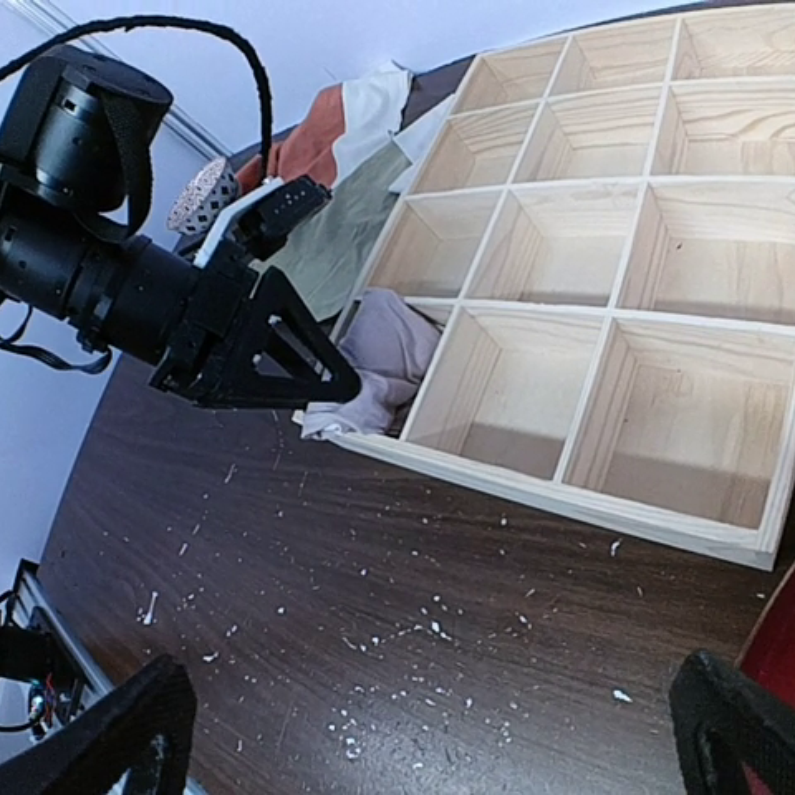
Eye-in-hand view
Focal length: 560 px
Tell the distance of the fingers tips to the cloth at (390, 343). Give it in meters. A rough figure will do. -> 0.24
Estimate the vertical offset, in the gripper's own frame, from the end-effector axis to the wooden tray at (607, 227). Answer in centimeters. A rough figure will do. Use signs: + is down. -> -5
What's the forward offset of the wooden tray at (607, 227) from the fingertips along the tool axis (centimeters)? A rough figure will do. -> 26
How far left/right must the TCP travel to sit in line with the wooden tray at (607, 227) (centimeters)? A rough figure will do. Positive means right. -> +10
